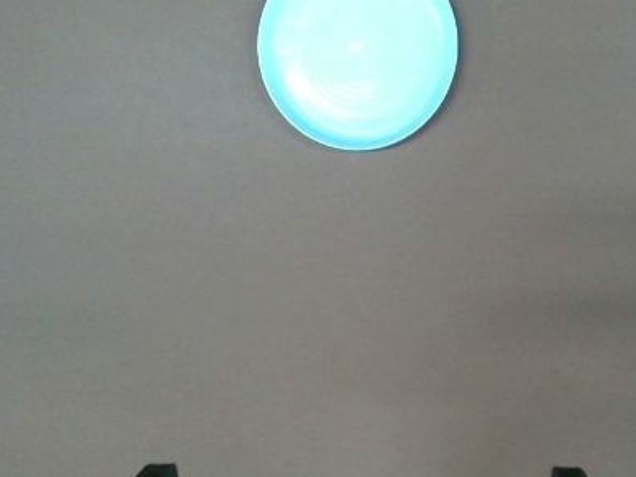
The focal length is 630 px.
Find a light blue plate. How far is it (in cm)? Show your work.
Position in the image: (357, 33)
Opposite edges: (257, 44), (457, 44)
Size in the image = 457 - 257 = 200 px
Physical size ~ 18.6 cm
Depth = focal length * physical size / size in the image = 630 * 18.6 / 200 = 58.6 cm
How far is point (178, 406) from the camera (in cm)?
68.1
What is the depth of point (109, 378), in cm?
68.0
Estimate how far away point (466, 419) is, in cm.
66.1
